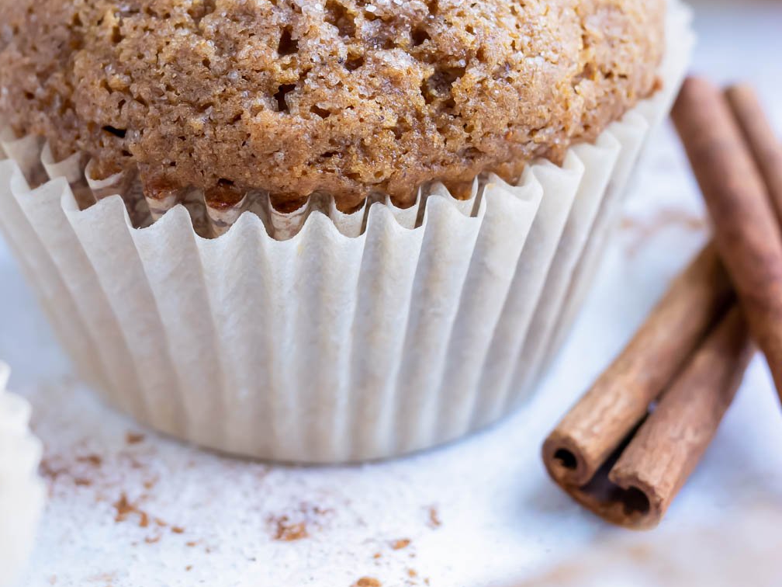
Input: Estimate depth: the white paper muffin liner near (309, 288).
Output: approx. 21.4 centimeters
